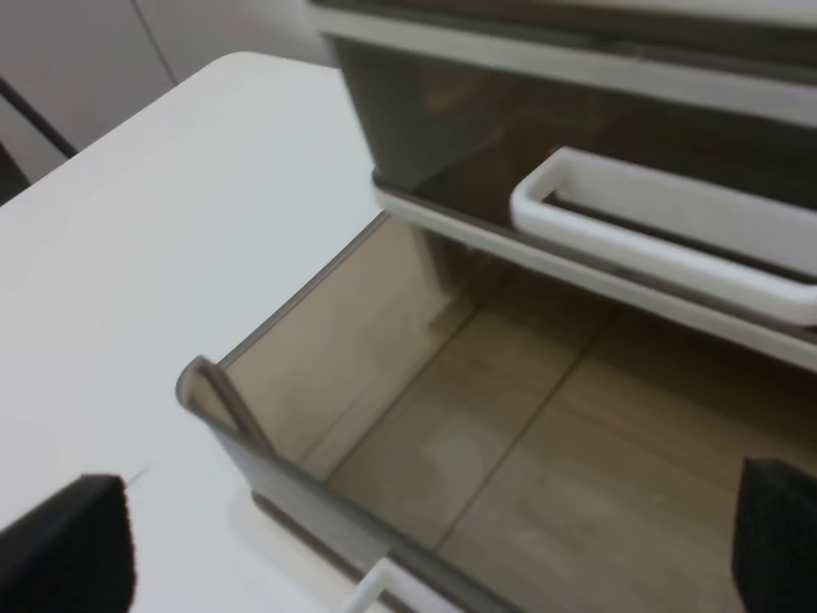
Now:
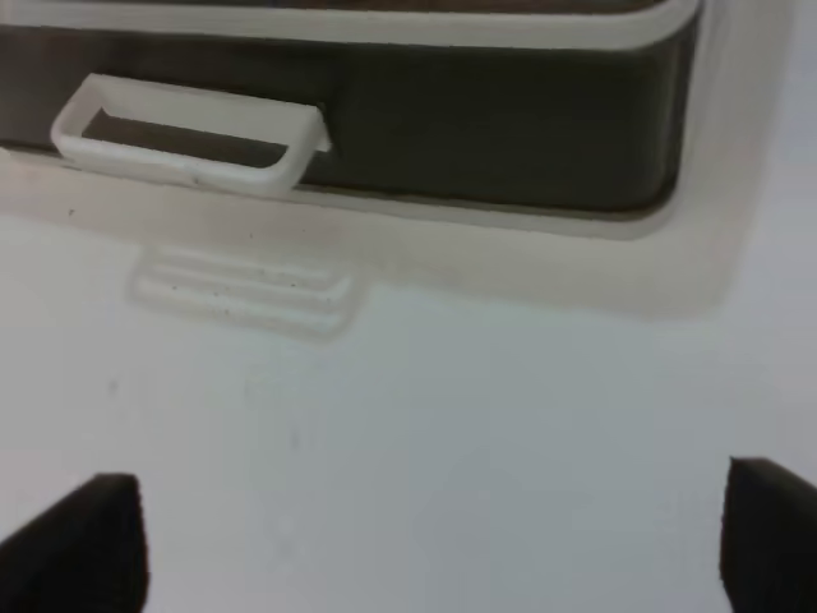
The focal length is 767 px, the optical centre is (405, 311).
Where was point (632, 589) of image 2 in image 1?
out of view
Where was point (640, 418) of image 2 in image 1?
out of view
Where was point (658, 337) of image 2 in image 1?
out of view
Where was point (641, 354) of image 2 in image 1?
out of view
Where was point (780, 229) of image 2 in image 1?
out of view
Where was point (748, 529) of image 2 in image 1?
on the gripper
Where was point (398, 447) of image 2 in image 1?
out of view
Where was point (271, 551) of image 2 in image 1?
out of view
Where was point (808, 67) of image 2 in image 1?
out of view
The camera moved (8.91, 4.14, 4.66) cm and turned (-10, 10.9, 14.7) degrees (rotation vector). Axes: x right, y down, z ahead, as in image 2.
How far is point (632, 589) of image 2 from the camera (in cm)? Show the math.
Match in image 1: out of view, so can't triangulate
Depth ≈ 22.3 cm
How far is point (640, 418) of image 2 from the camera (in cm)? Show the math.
Match in image 1: out of view, so can't triangulate
Depth ≈ 24.5 cm
